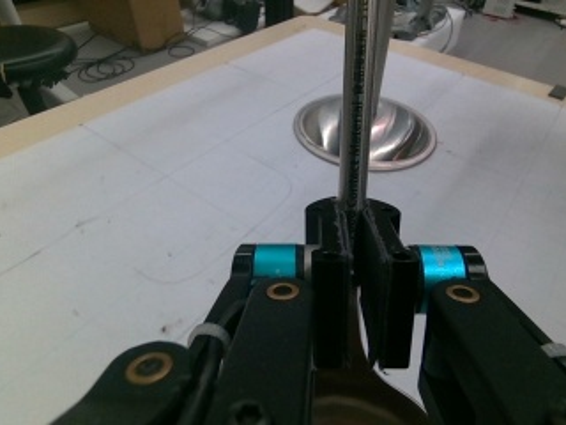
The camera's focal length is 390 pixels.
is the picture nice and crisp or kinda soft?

it's a bit soft and grainy, especially in the background.

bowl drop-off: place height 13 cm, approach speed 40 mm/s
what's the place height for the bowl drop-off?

13 cm

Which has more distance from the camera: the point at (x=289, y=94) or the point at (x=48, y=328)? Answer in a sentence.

I'd go with the point at (x=289, y=94).

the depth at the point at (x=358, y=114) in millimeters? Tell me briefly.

87 millimetres or so.

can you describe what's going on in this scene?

a black robot gripper is holding something long and metallic upright over a white table with a wooden edge. a shiny metal bowl sits on the table behind it. further back there's a dark round seat, a brown box and some cables on the floor.

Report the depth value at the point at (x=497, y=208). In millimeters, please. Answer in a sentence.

That's 315 millimetres.

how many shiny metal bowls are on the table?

just one

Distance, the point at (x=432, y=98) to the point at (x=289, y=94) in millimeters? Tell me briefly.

approx 176 millimetres

